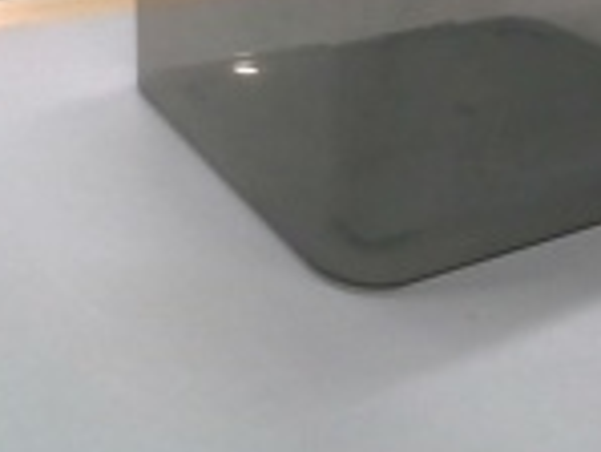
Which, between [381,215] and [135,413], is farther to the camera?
[381,215]

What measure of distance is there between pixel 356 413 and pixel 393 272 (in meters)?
0.050

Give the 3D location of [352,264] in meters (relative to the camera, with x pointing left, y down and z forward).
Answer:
(-0.014, 0.010, 0.248)

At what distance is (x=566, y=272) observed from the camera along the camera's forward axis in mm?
269

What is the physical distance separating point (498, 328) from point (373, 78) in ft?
0.254

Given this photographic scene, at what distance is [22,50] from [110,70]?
0.045 meters

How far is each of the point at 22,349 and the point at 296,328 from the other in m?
0.071

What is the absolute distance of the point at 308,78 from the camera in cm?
23.5

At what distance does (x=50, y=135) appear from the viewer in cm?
30.9

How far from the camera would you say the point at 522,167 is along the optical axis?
254 mm

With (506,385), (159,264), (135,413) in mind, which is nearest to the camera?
(135,413)

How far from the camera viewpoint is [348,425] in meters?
0.210

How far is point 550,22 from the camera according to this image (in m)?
0.228

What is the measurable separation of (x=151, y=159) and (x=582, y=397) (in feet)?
0.511

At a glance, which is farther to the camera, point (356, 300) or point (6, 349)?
point (356, 300)

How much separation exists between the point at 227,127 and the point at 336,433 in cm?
11.3

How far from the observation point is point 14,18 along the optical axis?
1.492 feet

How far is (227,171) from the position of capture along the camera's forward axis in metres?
0.290

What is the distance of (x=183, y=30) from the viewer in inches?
11.53

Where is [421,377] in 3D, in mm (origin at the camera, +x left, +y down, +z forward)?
(-29, 37, 226)

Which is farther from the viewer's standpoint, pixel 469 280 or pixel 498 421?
pixel 469 280

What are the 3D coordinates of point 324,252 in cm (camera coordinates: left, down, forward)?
(-0.6, 0.7, 25.0)

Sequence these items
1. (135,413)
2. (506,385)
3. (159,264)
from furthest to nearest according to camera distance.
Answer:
(159,264) > (506,385) > (135,413)
